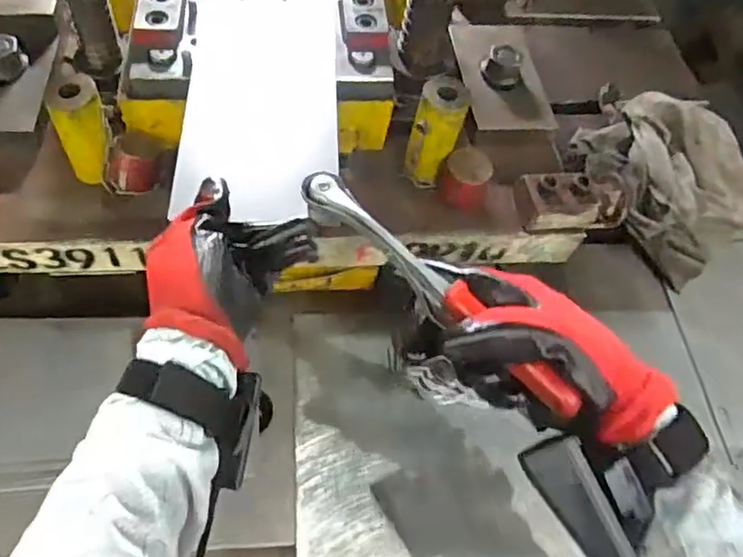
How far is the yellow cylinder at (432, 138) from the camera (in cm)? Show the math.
Opposite edges: (452, 76), (420, 186)
Actual size: about 10.1 cm
Size in pixels = sqrt((452 - 420)^2 + (186 - 76)^2) = 115 px
Focal length: about 610 px
Distance = focal length * actual size / size in pixels = 610 * 10.1 / 115 = 53.6 cm
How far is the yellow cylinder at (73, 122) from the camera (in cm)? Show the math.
Opposite edges: (65, 78), (101, 185)
Actual size: about 9.3 cm
Size in pixels = sqrt((101 - 65)^2 + (185 - 78)^2) = 113 px
Distance = focal length * actual size / size in pixels = 610 * 9.3 / 113 = 50.2 cm
